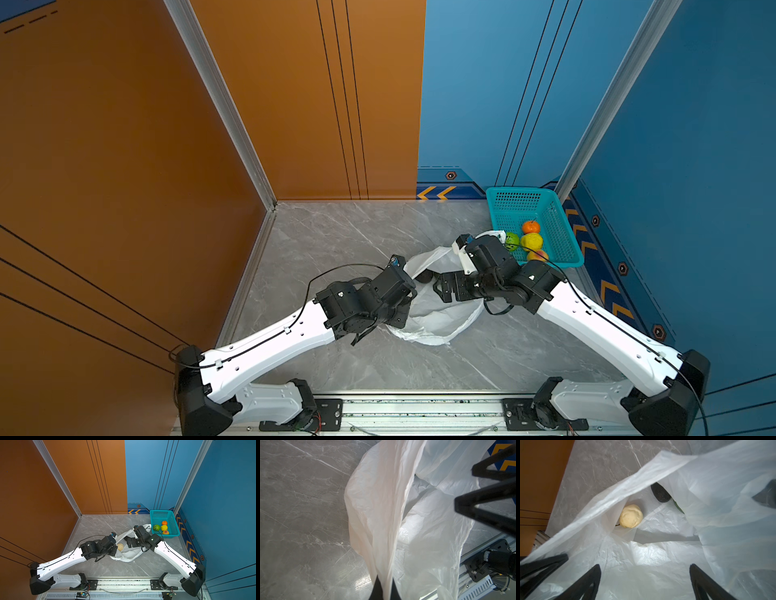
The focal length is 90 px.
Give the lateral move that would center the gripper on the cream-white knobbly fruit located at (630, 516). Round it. Close to 0.05 metres to the left.
